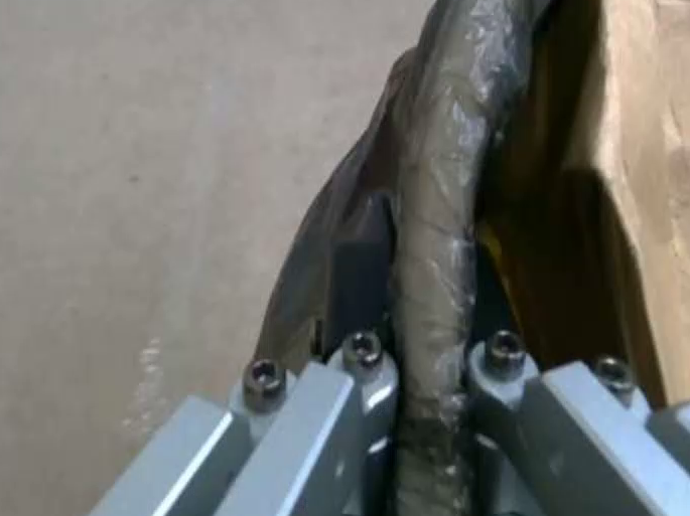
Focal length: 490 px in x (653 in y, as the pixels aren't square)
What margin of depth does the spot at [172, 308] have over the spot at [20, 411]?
About 8.6 cm.

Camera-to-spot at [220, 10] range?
About 102.1 cm.

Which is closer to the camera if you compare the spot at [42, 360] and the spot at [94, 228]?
The spot at [42, 360].

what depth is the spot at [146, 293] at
About 61.8 cm.

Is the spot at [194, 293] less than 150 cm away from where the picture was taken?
Yes.

